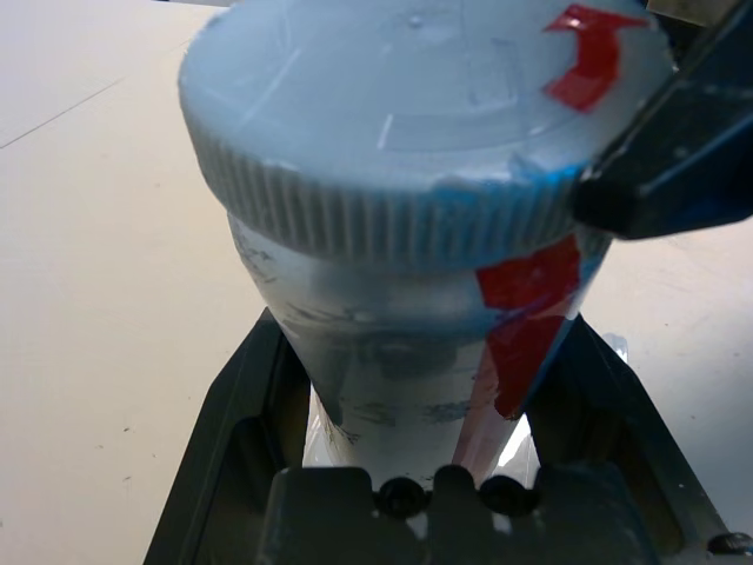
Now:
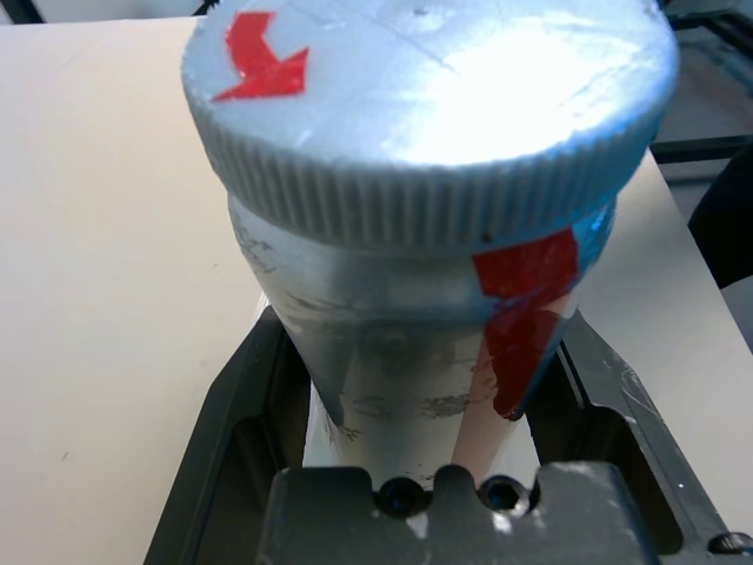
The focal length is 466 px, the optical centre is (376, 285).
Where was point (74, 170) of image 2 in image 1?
[184, 156]
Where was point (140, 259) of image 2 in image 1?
[232, 254]
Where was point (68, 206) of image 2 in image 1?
[173, 190]
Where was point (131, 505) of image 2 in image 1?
hidden
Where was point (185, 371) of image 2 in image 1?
hidden
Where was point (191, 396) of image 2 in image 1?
hidden
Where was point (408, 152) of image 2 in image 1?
moved
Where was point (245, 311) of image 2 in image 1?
hidden
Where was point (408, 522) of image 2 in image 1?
on the gripper
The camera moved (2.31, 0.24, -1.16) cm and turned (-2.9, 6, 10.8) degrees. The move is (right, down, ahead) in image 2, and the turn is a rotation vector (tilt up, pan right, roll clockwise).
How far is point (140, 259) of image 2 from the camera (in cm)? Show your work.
Match in image 1: (232, 254)
Lens distortion: small
Without the rotation = (232, 254) rotated by (2.9, -6, -10.8) degrees = (171, 262)
Shift in x = 171 - 140 = 31 px
Pixels from centre = 171 - 376 = -205 px
Depth = (focal length × move right - pixels from centre × move ahead) / shift = (466 × 2.31 - (-205) × (-1.16)) / 31 = (1076.46 - 237.8) / 31 = 838.66 / 31 = 27.1 cm
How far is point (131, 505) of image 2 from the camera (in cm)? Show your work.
Match in image 1: hidden, so can't triangulate
Depth ≈ 17.7 cm
